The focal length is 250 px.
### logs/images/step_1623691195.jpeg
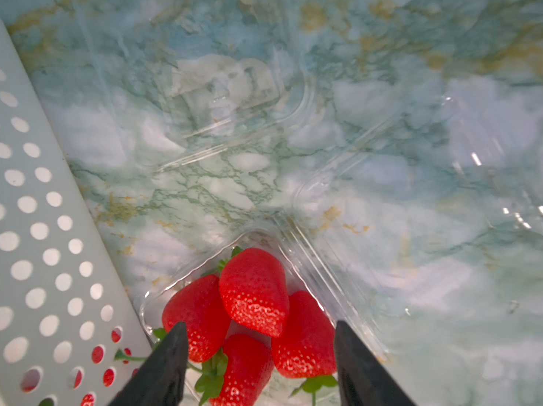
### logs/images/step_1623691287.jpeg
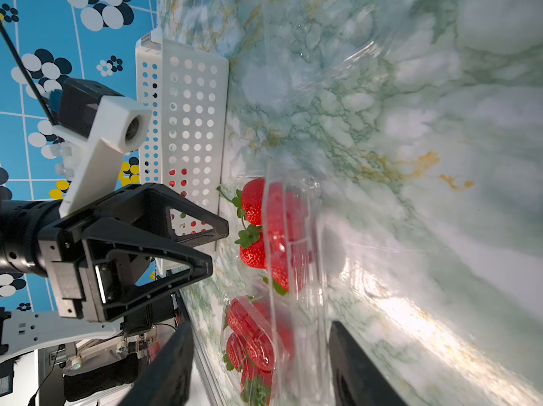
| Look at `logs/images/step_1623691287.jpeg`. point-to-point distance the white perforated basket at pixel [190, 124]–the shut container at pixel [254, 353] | 9.2 inches. |
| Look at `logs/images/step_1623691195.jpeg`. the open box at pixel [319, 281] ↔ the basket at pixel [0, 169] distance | 7.3 inches. |
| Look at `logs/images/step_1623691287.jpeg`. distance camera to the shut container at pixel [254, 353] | 9.0 inches. |
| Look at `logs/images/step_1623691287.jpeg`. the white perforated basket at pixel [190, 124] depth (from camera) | 11.0 inches. |
